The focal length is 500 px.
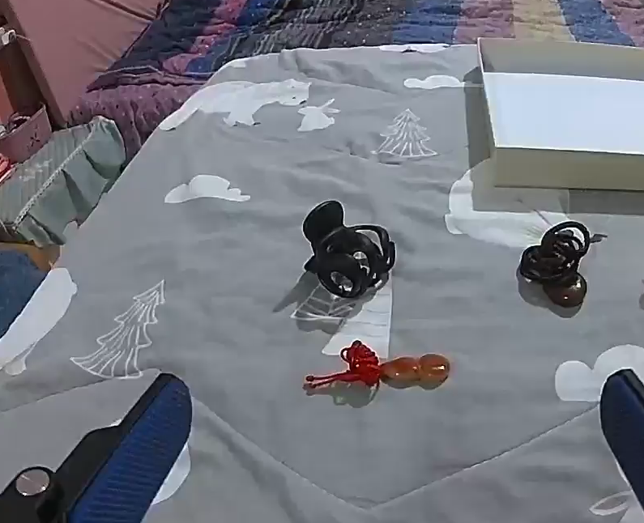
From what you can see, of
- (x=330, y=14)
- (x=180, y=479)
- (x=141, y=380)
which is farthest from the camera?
(x=330, y=14)

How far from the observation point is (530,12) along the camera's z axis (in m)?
1.279

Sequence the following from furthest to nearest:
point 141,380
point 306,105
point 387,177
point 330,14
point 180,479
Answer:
point 330,14, point 306,105, point 387,177, point 141,380, point 180,479

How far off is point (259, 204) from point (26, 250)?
0.907 m

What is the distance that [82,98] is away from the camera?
1.370 meters

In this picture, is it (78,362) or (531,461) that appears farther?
(78,362)

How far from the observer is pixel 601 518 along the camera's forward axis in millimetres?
173

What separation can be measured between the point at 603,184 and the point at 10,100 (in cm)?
160.3

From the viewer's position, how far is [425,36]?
1.194 m

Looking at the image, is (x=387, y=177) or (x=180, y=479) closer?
(x=180, y=479)

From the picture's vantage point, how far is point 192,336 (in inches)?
11.47

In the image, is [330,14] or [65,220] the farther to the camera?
[330,14]

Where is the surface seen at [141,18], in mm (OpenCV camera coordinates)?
(-687, -868, 1593)

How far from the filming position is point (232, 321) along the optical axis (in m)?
0.295

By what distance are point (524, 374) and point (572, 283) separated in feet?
0.214

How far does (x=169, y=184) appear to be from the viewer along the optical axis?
0.419 metres

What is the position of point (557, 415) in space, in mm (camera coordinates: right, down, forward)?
(112, 77, 215)

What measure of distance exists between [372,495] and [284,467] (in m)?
0.044

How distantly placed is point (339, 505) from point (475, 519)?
0.060 meters

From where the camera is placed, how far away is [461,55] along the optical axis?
1.761ft

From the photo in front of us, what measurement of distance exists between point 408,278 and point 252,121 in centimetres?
26.5

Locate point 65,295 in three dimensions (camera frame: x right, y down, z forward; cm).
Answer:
(-19.3, 2.6, 33.9)

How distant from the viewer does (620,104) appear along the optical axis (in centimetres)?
41.8
